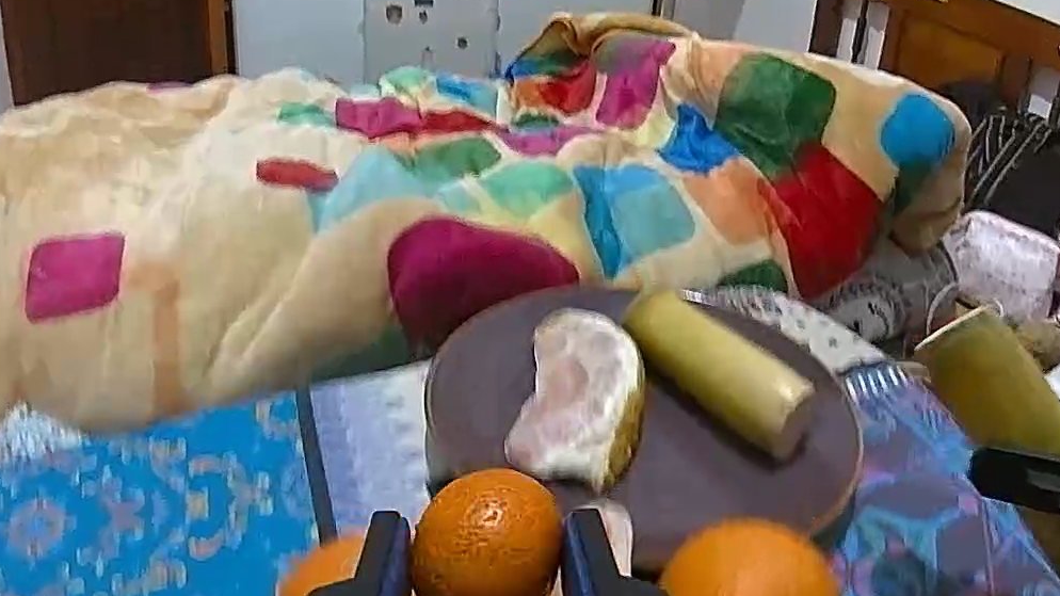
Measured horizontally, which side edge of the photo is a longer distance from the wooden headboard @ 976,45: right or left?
left
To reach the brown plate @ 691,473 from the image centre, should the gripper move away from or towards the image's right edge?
towards
